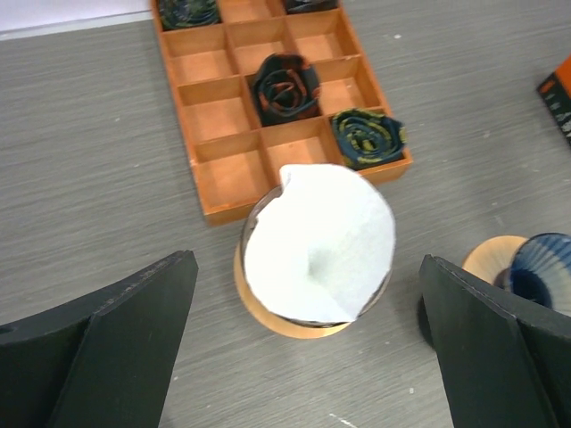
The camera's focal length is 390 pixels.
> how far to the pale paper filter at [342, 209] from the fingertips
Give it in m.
approx 0.120 m
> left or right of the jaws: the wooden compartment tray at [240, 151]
Easy: left.
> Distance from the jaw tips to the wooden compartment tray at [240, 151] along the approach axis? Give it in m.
That'd be 0.300 m.
